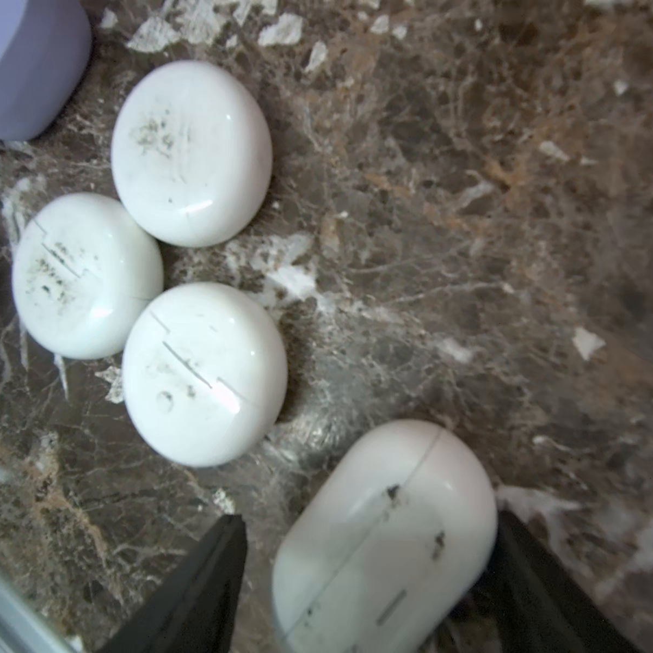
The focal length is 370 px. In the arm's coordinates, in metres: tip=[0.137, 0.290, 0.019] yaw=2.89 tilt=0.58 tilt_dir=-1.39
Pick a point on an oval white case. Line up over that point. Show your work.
Oval white case: at (384, 537)
Where the gripper would land: (362, 536)
Error right in the picture ≈ 0.008 m
Error up in the picture ≈ 0.006 m
Picture right, in the arm's axes = (cos(yaw), sin(yaw)) = (cos(2.89), sin(2.89)) = (-0.969, 0.249)
Picture up, in the arm's axes = (-sin(yaw), cos(yaw)) = (-0.249, -0.969)
Move = error right · picture right + error up · picture up = 0.008 · (-0.969, 0.249) + 0.006 · (-0.249, -0.969) = (-0.009, -0.004) m
Goal = tip + move = (0.137, 0.290) + (-0.009, -0.004) = (0.128, 0.286) m
Length of the move = √((-0.009)² + (-0.004)²) = 0.010 m
Lined up before moving (within 0.02 m)? 0.010 < 0.02, so yes
